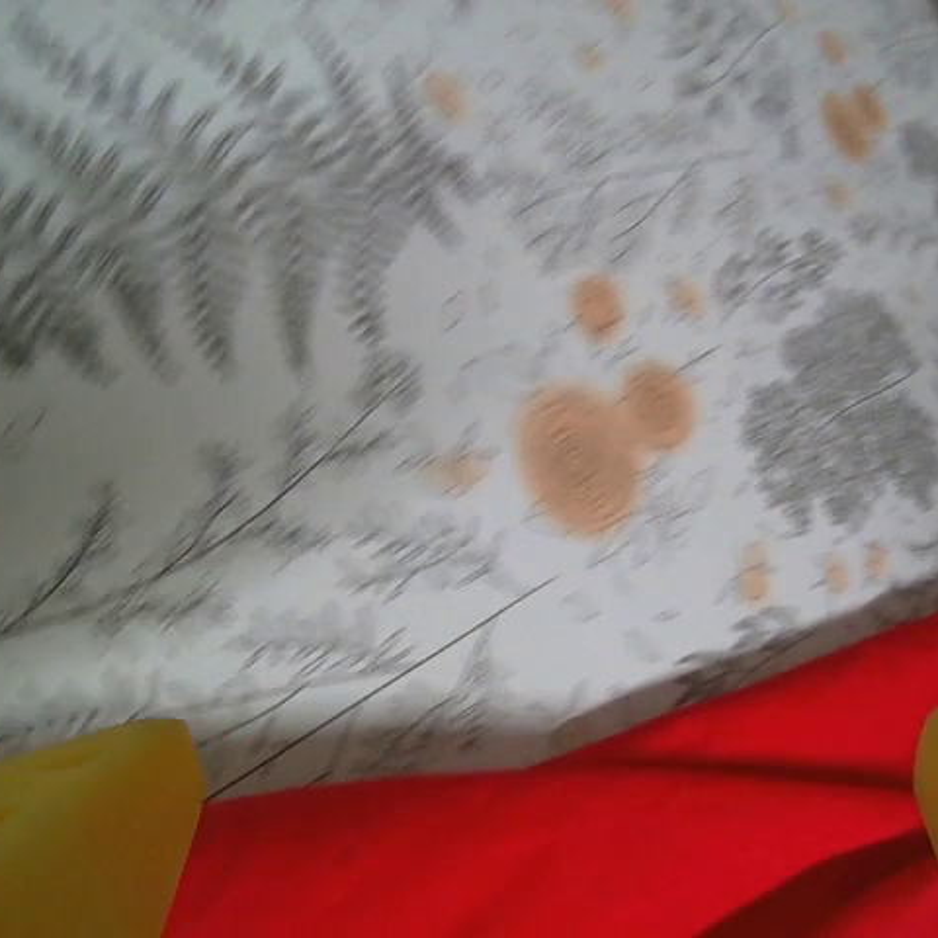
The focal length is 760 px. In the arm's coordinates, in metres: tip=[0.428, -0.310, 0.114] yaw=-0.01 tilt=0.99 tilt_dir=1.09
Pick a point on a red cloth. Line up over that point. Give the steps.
Red cloth: at (755, 811)
Where the gripper would land: (318, 765)
Offset right in the image ≈ 0.111 m
Offset up in the image ≈ -0.012 m
Image right, in the arm's axes = (cos(yaw), sin(yaw)) = (cos(-0.01), sin(-0.01)) = (1.000, -0.010)
Image up, in the arm's axes = (-sin(yaw), cos(yaw)) = (0.010, 1.000)
Move = offset right * image right + offset up * image up = 0.111 * (1.000, -0.010) + (-0.012) * (0.010, 1.000) = (0.111, -0.013) m
Goal = tip + move = (0.428, -0.310) + (0.111, -0.013) = (0.539, -0.323) m
Length of the move = sqrt(0.111^2 + (-0.013)^2) = 0.112 m
Already lined up (within 0.02 m)? 0.112 >= 0.02, so no
